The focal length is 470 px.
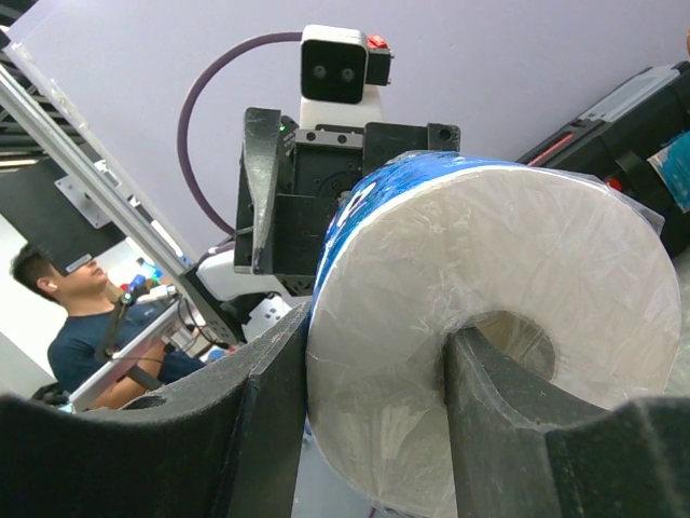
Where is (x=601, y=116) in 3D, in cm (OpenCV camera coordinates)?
(35.8, -20.0, 61.6)

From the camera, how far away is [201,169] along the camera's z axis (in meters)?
0.855

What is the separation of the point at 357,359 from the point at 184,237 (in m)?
0.829

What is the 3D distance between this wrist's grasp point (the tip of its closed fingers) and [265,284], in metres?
0.409

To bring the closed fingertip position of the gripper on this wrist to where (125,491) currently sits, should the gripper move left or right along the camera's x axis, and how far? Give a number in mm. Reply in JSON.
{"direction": "left", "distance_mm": 36}

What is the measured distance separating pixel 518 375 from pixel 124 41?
35.92 inches

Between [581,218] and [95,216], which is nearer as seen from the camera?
[581,218]

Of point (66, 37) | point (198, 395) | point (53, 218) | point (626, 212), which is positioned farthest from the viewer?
point (53, 218)

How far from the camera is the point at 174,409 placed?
71 mm

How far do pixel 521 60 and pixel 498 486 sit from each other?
2.582 feet

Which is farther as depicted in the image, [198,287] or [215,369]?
[198,287]

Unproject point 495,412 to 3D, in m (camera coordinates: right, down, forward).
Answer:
(0.023, 0.023, 0.068)

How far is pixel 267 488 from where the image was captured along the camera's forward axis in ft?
0.320

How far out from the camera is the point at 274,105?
80.4 centimetres

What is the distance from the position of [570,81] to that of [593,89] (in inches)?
1.57

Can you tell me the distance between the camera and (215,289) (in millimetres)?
602

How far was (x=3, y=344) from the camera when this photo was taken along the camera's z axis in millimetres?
3299

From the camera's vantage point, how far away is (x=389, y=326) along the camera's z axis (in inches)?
4.73

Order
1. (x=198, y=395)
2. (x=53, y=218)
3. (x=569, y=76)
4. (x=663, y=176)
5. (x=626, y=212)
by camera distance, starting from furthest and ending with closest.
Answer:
(x=53, y=218)
(x=569, y=76)
(x=663, y=176)
(x=626, y=212)
(x=198, y=395)

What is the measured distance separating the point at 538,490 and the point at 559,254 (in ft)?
0.249

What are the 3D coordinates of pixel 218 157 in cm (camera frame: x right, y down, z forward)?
(-21.8, -17.8, 84.3)

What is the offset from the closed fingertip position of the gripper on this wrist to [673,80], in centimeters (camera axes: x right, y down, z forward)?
(39.7, -24.1, 38.6)

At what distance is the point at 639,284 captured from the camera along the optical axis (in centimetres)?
11.6

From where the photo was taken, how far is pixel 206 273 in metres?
0.592

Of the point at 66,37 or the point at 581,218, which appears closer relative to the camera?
the point at 581,218

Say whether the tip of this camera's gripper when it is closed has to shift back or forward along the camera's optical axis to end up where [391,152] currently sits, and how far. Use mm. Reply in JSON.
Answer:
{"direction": "forward", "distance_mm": 148}

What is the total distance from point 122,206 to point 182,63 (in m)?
0.258
